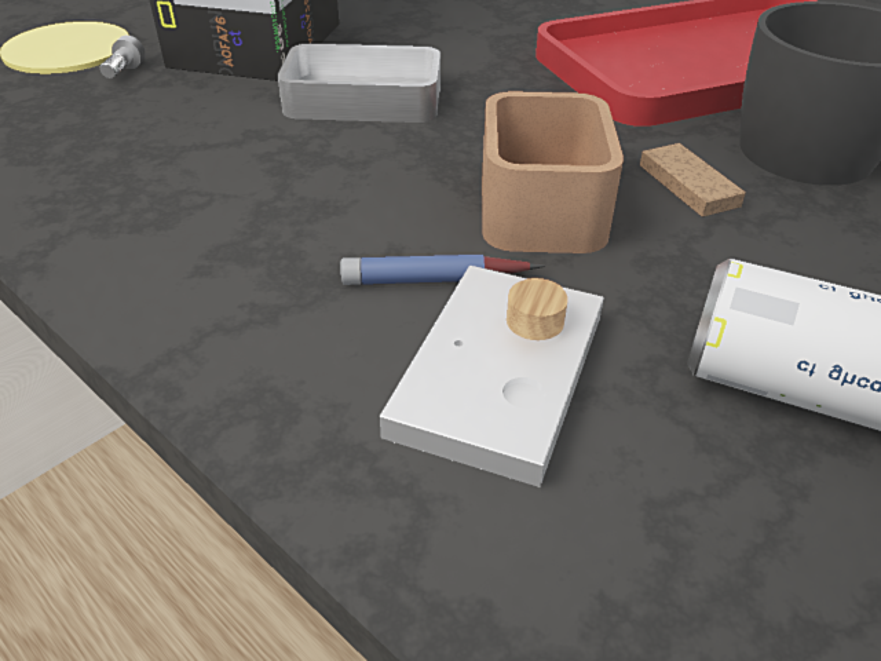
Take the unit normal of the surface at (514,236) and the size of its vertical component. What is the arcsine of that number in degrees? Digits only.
0
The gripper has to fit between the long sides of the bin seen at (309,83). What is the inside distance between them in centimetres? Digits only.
6
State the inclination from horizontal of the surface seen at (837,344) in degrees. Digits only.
47
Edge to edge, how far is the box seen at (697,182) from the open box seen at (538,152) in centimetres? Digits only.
3
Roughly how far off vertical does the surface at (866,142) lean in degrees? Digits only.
9
